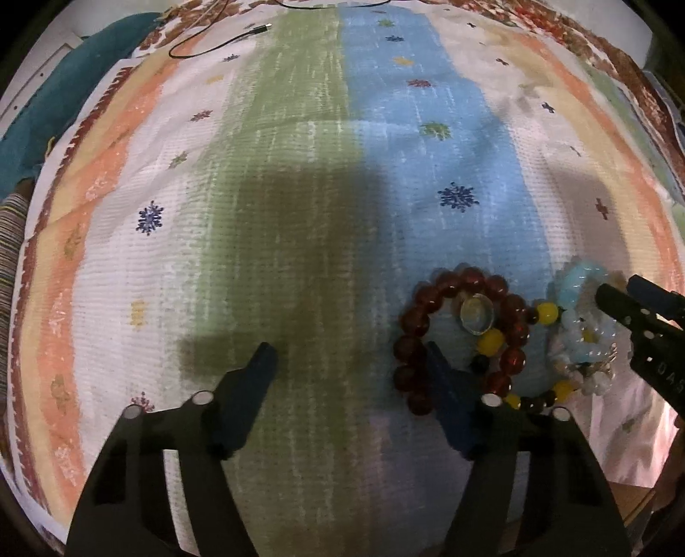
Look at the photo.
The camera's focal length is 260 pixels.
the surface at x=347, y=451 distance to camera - 10.0 centimetres
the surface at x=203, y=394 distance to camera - 7.4 centimetres
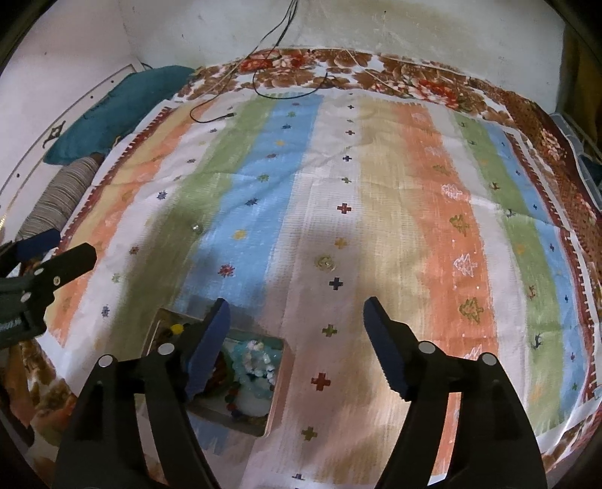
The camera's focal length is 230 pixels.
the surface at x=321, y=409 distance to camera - 18.9 centimetres
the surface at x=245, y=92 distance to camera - 60.9 centimetres
